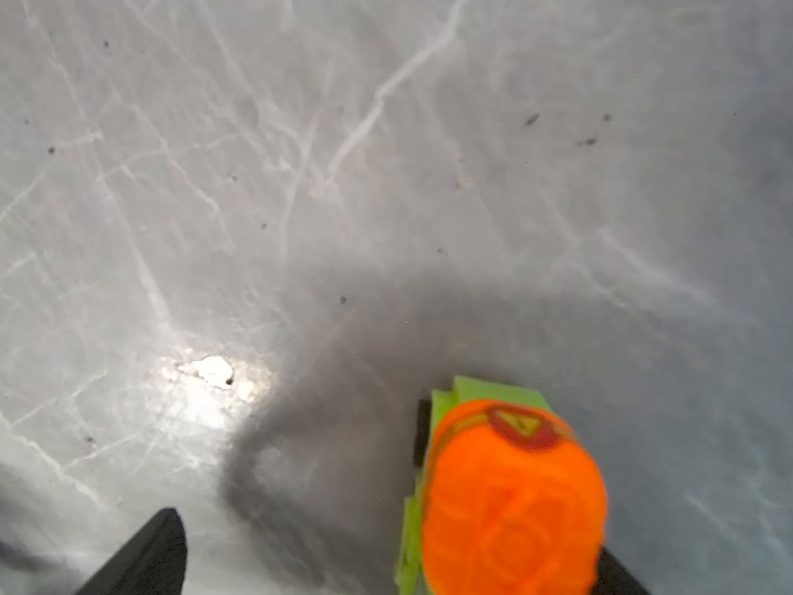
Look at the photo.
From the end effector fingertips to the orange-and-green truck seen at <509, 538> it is 4 cm.
